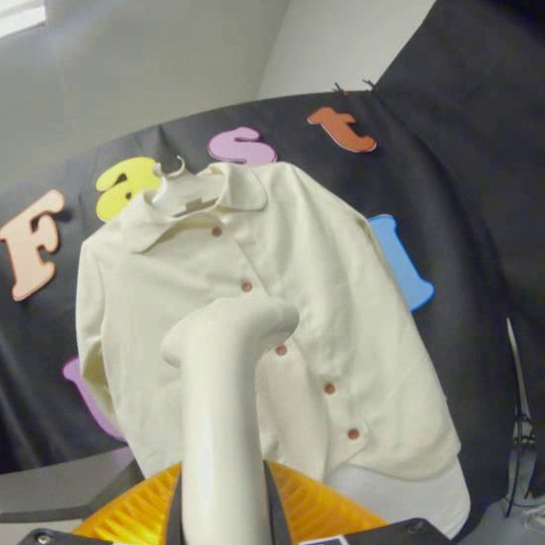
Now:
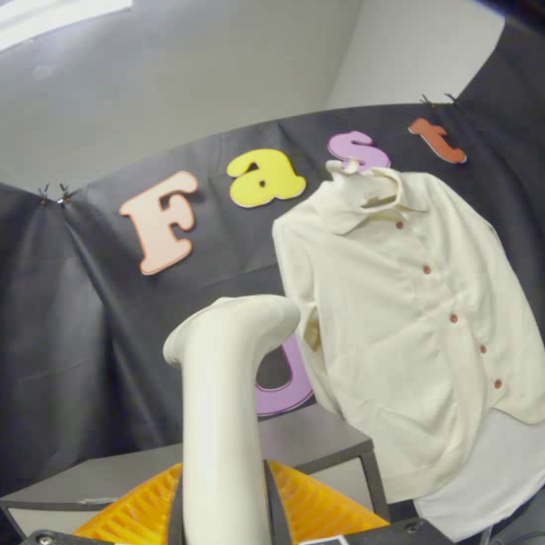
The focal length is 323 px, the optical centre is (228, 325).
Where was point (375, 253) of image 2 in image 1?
[179, 271]
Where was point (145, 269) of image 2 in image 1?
[16, 294]
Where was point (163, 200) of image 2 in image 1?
[33, 222]
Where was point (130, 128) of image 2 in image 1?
[47, 141]
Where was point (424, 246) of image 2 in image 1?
[245, 256]
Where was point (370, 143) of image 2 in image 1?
[256, 139]
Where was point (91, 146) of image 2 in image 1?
[9, 161]
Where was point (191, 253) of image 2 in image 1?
[55, 276]
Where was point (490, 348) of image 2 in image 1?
[342, 385]
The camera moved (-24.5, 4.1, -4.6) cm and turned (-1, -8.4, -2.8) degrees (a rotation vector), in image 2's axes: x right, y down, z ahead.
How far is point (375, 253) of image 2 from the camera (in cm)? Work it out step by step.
In image 1: (179, 271)
Lens distortion: too large to triangulate
Depth by eye ≈ 48.1 cm
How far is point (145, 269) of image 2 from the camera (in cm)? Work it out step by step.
In image 1: (16, 294)
Lens distortion: too large to triangulate
Depth by eye ≈ 92.2 cm
